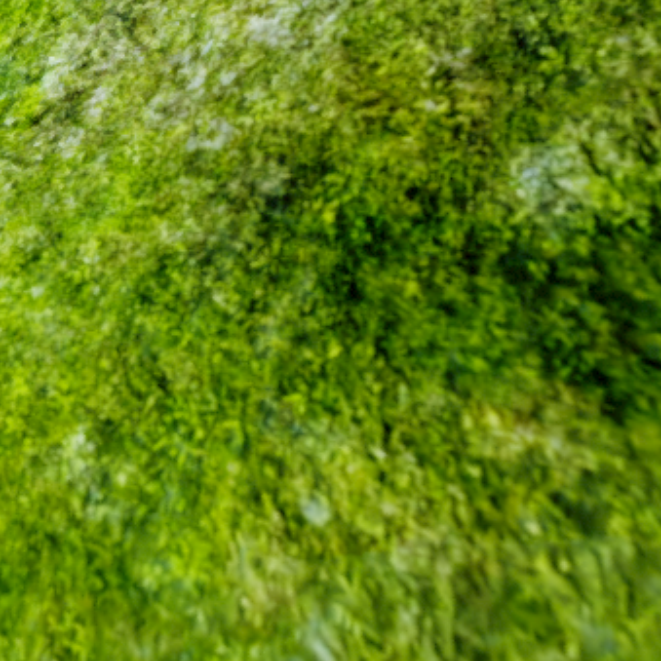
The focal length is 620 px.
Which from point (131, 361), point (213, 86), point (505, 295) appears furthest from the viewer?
point (213, 86)

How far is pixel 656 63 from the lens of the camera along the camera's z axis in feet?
1.95

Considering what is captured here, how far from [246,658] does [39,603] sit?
0.63 ft

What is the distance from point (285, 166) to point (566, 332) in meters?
0.32

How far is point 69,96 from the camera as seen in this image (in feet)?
2.77

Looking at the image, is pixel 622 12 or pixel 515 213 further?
pixel 622 12

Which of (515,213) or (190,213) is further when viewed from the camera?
(190,213)

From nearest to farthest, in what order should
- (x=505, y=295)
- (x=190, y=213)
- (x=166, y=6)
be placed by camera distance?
(x=505, y=295) → (x=190, y=213) → (x=166, y=6)

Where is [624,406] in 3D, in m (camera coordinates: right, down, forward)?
(0.21, 0.05, 0.51)

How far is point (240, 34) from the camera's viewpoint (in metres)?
0.78

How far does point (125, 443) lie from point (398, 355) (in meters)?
0.26

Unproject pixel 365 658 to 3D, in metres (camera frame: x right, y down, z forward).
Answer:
(0.02, 0.23, 0.49)

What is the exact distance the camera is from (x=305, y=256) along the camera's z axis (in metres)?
0.61

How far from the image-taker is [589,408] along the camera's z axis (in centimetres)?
52

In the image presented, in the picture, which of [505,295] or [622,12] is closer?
[505,295]

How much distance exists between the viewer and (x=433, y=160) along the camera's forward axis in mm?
619

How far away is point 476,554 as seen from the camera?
0.50 metres

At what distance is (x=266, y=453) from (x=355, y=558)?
0.35 feet

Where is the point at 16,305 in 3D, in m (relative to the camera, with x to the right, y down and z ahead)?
(-0.36, -0.03, 0.67)

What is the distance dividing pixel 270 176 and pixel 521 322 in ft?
0.96

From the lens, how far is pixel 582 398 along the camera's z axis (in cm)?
52

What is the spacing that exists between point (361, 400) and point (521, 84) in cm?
34

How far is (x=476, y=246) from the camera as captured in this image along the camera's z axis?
576 mm
